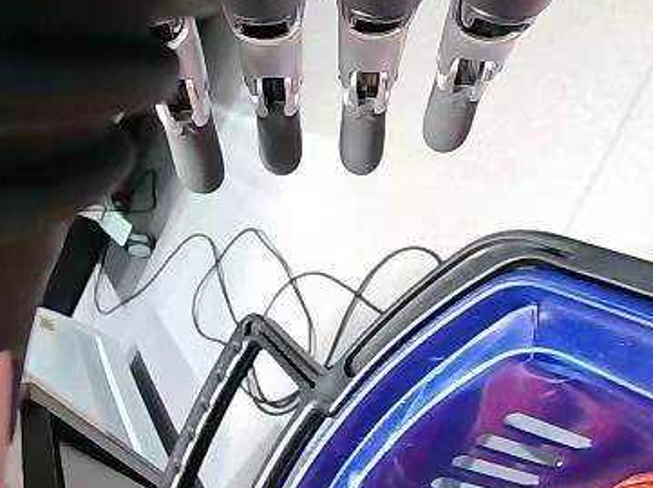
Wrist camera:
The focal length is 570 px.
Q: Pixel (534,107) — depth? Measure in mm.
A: Approx. 724 millimeters.
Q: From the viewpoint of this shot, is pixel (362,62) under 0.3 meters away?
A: Yes.
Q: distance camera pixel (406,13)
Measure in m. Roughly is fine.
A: Approx. 0.13 meters.
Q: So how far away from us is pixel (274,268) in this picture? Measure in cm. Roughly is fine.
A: Approx. 97 centimeters.
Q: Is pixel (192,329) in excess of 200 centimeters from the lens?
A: No.
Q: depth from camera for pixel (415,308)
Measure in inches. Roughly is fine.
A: Approx. 8 inches.
